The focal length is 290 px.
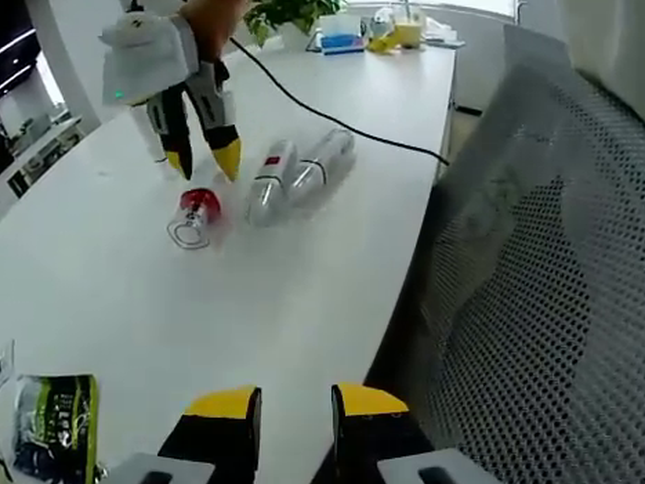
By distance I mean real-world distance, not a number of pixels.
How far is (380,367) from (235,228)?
18.5cm

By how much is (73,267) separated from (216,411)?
0.345m

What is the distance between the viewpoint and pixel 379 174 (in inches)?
12.04

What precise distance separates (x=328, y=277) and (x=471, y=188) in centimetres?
13.9

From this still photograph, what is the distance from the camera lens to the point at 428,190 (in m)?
0.280

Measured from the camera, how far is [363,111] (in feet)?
1.411

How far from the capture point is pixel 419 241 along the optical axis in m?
0.245

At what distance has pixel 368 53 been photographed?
2.539 ft

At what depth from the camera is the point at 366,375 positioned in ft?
0.553

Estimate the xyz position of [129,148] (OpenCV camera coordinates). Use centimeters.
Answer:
(-42.3, -21.5, 52.2)

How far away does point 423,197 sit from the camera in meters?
0.273

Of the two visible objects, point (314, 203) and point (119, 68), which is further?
point (314, 203)

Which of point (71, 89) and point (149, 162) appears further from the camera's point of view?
point (71, 89)

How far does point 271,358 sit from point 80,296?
24.3 centimetres

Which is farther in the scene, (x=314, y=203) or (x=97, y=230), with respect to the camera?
(x=97, y=230)

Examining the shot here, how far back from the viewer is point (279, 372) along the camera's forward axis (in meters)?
0.175

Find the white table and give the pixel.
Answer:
(113, 304)

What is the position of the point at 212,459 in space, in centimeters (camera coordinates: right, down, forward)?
(-2.8, 5.8, 5.8)

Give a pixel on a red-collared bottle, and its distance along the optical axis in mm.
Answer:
(195, 215), 255 mm
